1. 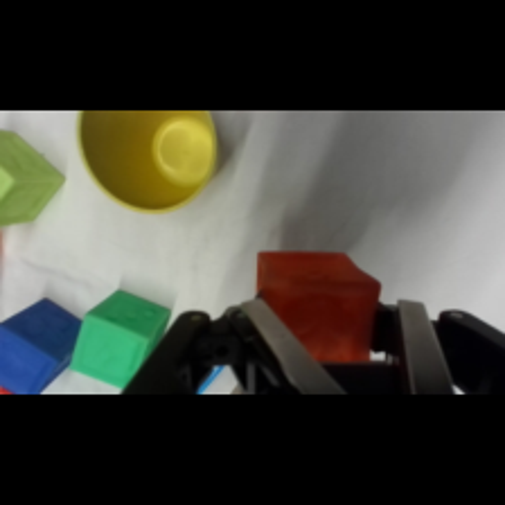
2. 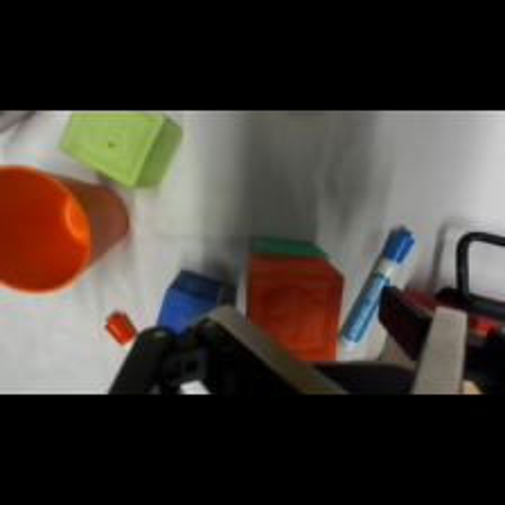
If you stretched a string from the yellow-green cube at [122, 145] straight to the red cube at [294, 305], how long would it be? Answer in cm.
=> 15.7 centimetres
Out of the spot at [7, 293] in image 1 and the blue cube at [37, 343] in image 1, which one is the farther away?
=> the spot at [7, 293] in image 1
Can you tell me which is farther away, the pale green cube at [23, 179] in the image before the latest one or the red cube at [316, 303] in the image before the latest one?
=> the pale green cube
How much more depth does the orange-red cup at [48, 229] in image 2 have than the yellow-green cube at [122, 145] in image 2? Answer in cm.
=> 3.9 centimetres
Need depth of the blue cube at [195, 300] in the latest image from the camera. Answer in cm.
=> 21.1 centimetres
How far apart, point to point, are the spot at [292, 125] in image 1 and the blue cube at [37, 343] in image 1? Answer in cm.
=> 27.7 centimetres
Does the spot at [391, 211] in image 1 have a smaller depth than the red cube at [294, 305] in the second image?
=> no
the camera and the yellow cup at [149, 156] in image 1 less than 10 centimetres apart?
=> no
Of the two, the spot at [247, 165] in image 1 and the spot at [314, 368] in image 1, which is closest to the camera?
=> the spot at [314, 368] in image 1
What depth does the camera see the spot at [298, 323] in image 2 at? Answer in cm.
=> 16.1 centimetres
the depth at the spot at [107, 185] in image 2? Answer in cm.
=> 23.8 centimetres
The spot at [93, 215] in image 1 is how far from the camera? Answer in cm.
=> 24.4 centimetres
